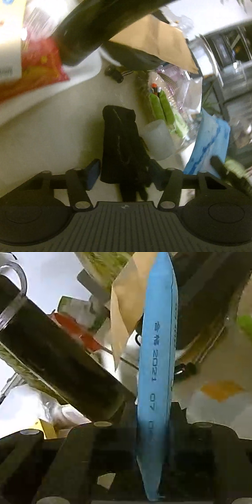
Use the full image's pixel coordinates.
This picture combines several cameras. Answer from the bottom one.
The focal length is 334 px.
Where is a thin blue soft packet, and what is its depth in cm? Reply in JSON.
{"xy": [156, 342], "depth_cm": 10.5}
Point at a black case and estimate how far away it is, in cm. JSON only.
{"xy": [219, 271], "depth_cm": 36.5}
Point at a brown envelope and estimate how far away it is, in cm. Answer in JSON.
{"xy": [130, 294], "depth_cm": 38.8}
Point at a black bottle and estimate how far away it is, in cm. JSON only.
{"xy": [50, 351], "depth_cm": 36.8}
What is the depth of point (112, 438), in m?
0.092
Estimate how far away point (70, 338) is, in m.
0.389
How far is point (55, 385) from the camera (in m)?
0.383
